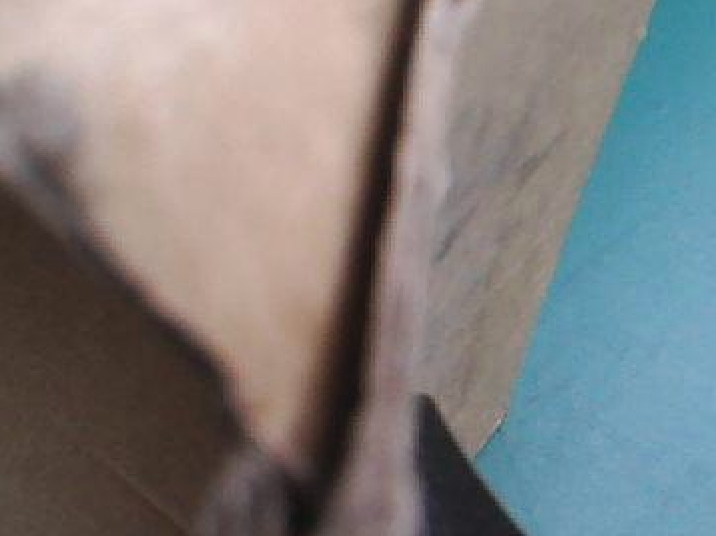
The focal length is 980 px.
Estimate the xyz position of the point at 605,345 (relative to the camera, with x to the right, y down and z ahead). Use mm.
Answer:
(60, 19, 243)

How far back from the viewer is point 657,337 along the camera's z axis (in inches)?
9.58

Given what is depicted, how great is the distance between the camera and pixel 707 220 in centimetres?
25.6

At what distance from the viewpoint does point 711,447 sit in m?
0.232

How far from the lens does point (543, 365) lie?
0.793 ft

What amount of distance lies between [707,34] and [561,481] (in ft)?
0.444

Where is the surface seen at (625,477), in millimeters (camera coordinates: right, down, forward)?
(61, 48, 230)

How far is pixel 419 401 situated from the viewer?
116 millimetres

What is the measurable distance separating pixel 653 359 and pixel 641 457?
0.079 feet

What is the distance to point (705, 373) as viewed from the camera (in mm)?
239

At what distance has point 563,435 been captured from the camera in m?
0.235

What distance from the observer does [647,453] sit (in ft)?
0.762

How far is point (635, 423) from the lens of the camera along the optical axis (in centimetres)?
23.5

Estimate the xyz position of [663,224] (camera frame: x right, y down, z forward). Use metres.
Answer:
(0.079, -0.011, 0.256)

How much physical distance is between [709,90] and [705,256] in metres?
0.051
